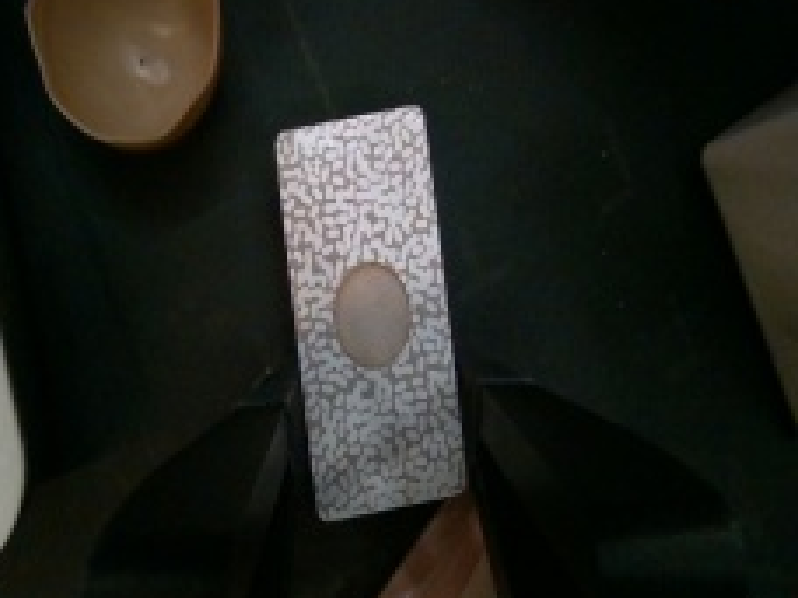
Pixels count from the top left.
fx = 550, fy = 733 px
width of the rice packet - 3.4 cm
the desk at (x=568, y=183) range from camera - 15.6 cm
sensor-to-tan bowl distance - 13.8 cm
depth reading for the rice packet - 12.3 cm
